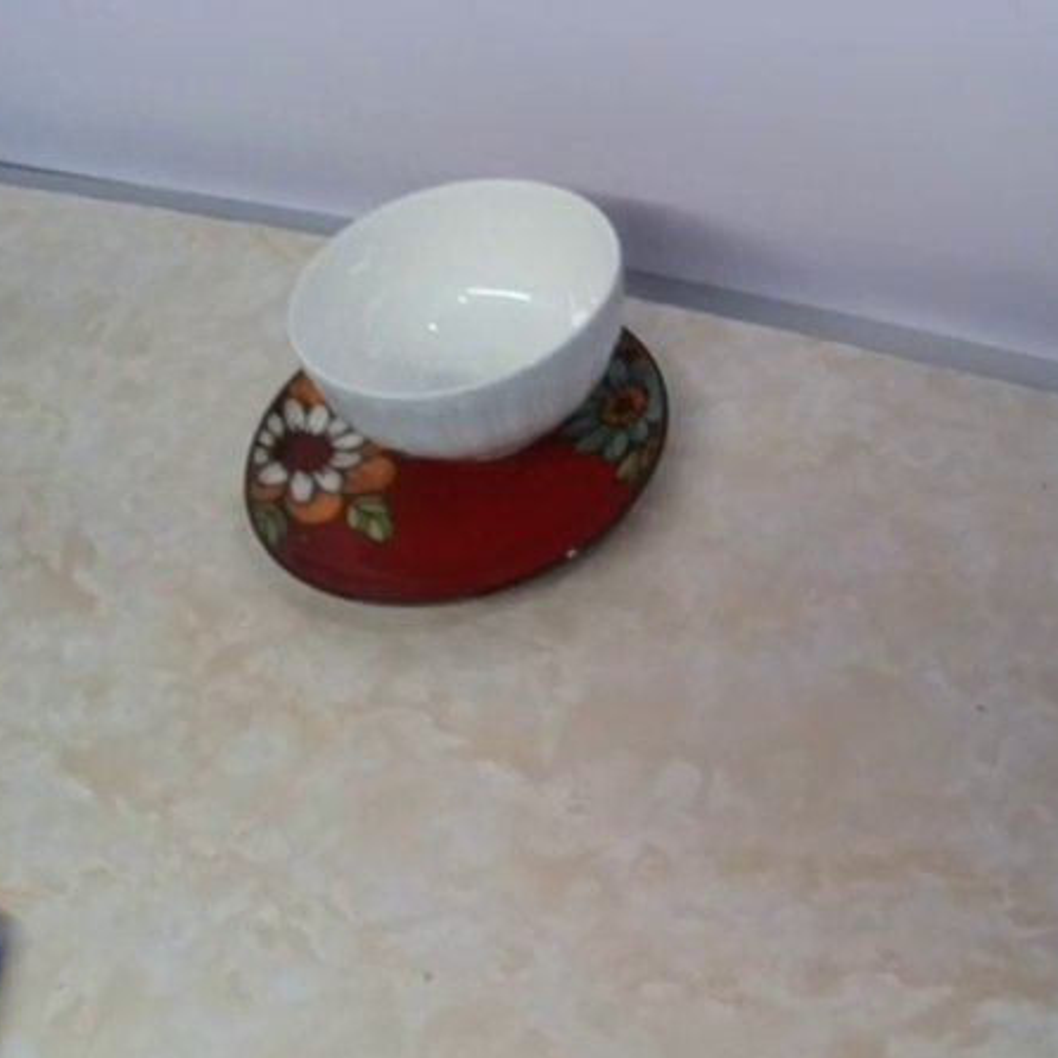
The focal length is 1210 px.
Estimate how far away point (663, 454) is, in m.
0.447
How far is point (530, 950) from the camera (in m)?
0.335
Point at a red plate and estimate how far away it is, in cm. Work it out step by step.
Position in the image: (364, 520)
Edges: (247, 502), (661, 451)
Size in the image = √((661 - 247)² + (502 - 451)²) = 417 px
Real size ≈ 15.4 cm
Depth = focal length × real size / size in the image = 1210 × 15.4 / 417 = 44.7 cm
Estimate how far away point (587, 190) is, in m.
0.515
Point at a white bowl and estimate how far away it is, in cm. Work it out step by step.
Position in the image: (454, 321)
Edges: (288, 319), (620, 319)
Size in the image = 620 - 288 = 332 px
Real size ≈ 11.7 cm
Depth = focal length × real size / size in the image = 1210 × 11.7 / 332 = 42.6 cm
